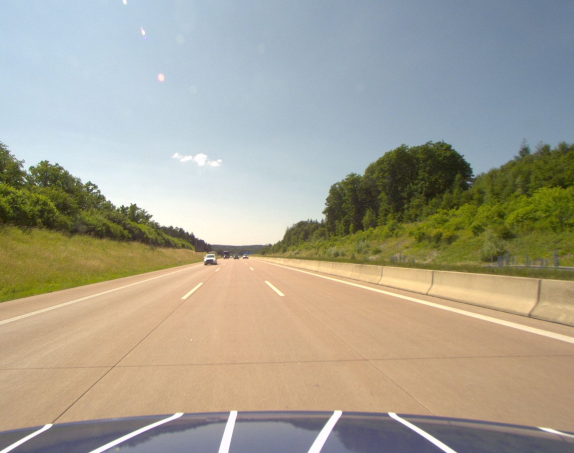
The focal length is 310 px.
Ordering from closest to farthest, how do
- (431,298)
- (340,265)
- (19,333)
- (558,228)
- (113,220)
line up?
(19,333) → (431,298) → (340,265) → (558,228) → (113,220)

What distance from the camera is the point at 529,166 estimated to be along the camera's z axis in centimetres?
7443

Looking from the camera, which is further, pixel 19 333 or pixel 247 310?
pixel 247 310

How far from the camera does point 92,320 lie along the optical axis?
7188 millimetres

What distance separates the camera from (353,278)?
1719cm

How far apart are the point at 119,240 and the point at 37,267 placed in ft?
99.8

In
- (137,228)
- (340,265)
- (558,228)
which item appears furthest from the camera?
(137,228)

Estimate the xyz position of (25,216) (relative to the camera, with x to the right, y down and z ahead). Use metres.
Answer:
(-24.50, -1.09, 25.22)

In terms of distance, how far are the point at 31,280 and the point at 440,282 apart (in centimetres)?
1997

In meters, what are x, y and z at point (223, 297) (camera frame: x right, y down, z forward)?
(-2.54, 2.73, 11.39)

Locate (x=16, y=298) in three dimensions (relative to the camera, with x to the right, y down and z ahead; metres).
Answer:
(-11.63, 3.02, 11.14)

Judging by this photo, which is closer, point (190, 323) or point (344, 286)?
point (190, 323)

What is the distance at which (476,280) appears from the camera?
9151 millimetres

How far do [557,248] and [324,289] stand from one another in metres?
33.8

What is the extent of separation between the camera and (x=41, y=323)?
22.2 feet

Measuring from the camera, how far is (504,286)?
8.27 metres

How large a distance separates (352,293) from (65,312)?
10054 millimetres

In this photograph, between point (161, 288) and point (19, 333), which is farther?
point (161, 288)

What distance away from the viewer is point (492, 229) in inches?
1655

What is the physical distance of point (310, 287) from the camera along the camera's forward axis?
14207 mm

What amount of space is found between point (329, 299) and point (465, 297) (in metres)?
3.69

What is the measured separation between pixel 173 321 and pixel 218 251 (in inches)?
1876

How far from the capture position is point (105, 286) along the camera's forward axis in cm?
1549
